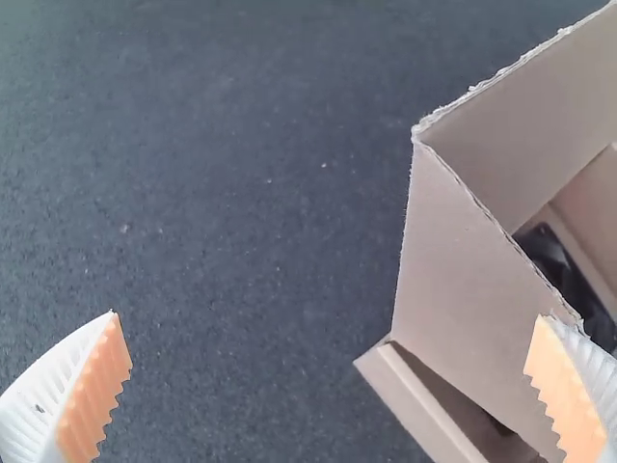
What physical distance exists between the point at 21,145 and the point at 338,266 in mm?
245

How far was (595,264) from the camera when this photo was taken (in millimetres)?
302

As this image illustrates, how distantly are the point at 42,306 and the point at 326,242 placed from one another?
18.5cm

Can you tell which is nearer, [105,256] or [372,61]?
[105,256]

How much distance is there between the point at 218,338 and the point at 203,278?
0.04 metres

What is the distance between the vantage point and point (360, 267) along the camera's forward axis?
12.30 inches

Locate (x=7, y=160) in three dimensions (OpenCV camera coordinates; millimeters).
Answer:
(-237, -59, 313)

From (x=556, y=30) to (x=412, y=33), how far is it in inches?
5.63

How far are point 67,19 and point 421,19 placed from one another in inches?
11.63

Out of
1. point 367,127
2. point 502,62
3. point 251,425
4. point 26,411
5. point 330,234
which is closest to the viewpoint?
point 26,411

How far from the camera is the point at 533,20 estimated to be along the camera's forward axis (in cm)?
39.7

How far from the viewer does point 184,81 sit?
0.34m

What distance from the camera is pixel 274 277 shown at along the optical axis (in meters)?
0.31

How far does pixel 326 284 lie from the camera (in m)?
0.31

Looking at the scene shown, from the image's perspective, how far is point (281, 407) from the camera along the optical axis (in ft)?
0.93

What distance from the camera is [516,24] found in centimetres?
39.2

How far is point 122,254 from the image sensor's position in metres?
0.30

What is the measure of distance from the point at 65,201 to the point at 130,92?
9.0 centimetres

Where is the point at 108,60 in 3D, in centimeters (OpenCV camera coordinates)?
(-16.8, -13.6, 34.5)

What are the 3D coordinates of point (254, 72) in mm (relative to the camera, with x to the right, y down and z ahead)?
(-54, -116, 350)

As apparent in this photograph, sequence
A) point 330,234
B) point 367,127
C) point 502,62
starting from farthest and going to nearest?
1. point 502,62
2. point 367,127
3. point 330,234

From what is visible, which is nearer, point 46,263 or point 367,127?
point 46,263
